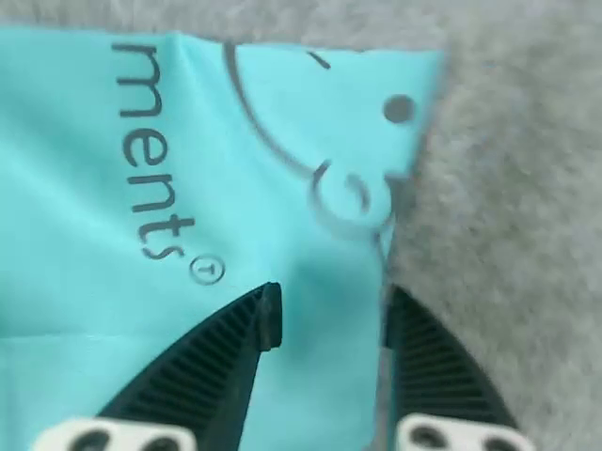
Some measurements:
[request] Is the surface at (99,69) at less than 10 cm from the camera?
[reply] Nope.
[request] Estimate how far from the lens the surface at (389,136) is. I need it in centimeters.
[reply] 16.4 cm.
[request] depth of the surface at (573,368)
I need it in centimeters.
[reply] 20.0 cm.
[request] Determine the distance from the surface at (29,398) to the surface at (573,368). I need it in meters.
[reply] 0.233 m.
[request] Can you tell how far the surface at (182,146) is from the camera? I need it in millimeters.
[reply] 146 mm.
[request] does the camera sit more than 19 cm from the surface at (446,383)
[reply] Nope.
